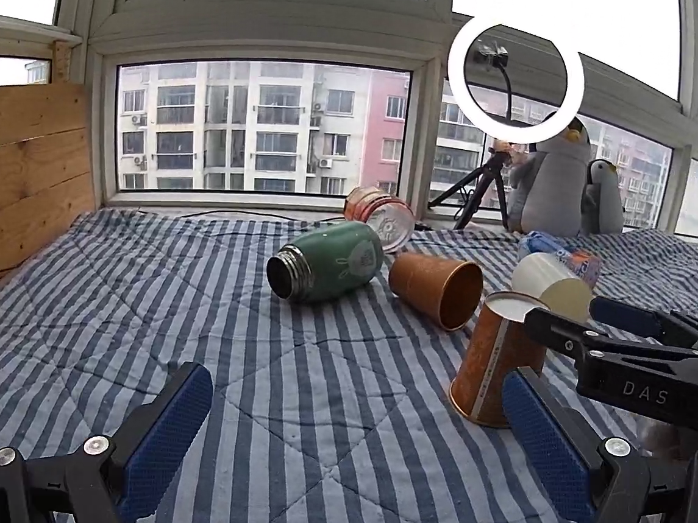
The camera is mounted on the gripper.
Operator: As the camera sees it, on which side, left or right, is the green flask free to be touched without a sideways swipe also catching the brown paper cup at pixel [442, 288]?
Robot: Left.
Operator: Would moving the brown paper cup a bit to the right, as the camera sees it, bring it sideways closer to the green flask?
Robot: No.
